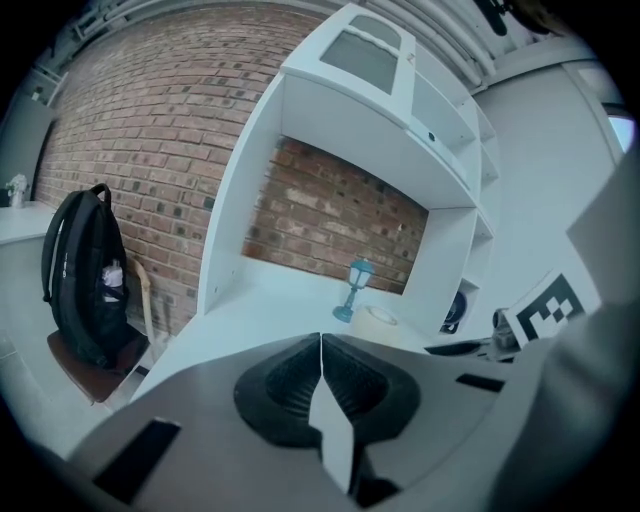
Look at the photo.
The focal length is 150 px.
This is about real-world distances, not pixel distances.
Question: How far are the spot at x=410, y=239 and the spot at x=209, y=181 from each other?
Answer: 942 millimetres

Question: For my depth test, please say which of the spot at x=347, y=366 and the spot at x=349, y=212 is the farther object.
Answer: The spot at x=349, y=212

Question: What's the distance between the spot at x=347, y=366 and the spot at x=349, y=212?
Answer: 601 millimetres

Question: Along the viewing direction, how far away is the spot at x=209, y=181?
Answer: 452 millimetres

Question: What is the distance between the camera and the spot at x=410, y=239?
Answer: 723 millimetres

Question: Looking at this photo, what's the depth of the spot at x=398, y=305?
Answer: 652 millimetres

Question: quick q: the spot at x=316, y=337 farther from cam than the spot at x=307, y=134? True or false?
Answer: False

